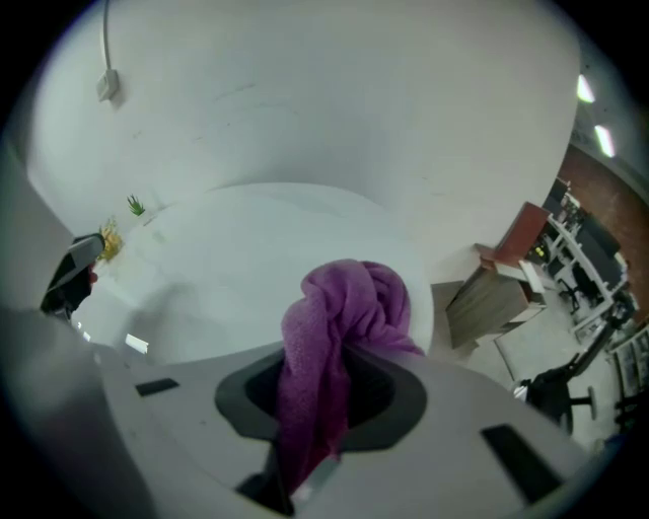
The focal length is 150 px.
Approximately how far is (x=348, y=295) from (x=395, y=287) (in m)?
0.041

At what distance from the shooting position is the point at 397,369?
0.060 meters

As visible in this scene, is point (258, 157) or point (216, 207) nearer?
point (216, 207)

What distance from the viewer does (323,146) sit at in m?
0.361

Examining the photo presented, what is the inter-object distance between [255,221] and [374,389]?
0.932 feet

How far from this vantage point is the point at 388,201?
18.98 inches

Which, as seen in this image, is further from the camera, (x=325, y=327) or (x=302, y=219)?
(x=302, y=219)

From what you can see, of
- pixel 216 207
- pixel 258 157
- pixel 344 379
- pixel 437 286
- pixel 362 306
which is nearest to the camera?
pixel 344 379

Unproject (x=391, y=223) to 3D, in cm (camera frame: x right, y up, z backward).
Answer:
(10.2, 5.9, -22.3)

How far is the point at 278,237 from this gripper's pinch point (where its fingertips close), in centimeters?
15.8

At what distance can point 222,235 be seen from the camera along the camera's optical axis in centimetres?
24.1

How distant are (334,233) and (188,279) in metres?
0.228

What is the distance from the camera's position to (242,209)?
297 mm

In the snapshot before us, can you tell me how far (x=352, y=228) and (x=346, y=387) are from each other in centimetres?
19.3

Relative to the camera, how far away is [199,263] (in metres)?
0.201

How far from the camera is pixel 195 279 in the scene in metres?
0.181

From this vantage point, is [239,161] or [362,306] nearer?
[362,306]

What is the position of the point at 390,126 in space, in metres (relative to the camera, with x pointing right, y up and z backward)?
(0.174, 0.363, -0.311)

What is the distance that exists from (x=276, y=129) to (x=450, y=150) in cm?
52.1

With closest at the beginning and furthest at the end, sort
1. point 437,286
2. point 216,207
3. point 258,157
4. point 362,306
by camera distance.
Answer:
1. point 362,306
2. point 216,207
3. point 258,157
4. point 437,286

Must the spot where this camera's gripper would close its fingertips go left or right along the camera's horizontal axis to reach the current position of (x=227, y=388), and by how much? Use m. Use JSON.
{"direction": "left", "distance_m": 0.030}

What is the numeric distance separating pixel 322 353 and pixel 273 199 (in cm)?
32.0

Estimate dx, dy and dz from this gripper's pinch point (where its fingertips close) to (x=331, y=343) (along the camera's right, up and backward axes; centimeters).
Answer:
(1.0, 0.5, 2.3)

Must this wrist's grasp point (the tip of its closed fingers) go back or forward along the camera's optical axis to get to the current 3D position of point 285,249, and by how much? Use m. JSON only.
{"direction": "forward", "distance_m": 0.095}

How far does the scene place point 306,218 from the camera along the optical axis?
9.74 inches

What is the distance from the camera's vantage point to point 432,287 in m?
0.917

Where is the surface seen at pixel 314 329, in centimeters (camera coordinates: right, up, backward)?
(-0.6, -3.7, -7.9)
